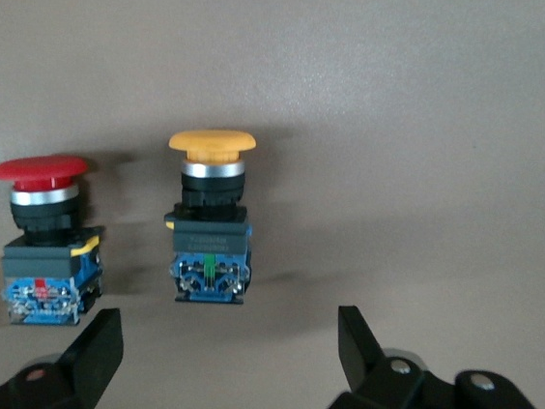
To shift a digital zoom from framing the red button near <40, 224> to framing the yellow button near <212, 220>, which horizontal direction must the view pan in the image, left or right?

right

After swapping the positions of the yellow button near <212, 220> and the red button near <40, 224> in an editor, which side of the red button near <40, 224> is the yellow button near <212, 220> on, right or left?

left

